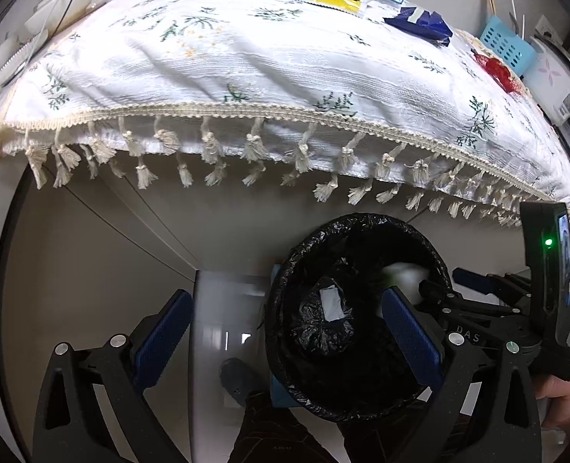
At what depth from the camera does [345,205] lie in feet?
0.95

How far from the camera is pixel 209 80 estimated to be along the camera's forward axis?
9.8 cm

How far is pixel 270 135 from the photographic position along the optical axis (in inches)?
5.22

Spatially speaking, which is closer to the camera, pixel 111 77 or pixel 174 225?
pixel 111 77

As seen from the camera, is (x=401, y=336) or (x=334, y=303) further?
(x=334, y=303)

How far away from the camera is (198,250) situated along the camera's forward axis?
529 mm

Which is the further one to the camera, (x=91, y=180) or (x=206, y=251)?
(x=206, y=251)

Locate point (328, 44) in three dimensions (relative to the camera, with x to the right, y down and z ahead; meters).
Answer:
(0.023, -0.099, 0.095)

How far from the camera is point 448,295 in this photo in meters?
0.17

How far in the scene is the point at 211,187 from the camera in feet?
0.85

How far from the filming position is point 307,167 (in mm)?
154

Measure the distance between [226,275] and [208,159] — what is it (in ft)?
2.44

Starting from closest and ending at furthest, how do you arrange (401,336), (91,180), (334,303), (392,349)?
(401,336) → (91,180) → (392,349) → (334,303)

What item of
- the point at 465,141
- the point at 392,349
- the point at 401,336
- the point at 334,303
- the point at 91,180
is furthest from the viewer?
the point at 334,303

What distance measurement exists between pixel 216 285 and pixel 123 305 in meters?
0.53

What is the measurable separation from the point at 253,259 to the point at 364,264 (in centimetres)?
28.1

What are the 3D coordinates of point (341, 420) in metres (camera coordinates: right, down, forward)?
(0.069, 0.232, 0.212)

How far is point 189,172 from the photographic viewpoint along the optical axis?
0.19 metres

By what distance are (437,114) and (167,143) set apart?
0.564 feet

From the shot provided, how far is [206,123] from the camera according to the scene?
0.12 m

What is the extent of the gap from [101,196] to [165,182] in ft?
0.34

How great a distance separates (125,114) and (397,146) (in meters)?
0.17

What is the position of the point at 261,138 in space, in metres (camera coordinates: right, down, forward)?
(-0.014, -0.056, 0.134)
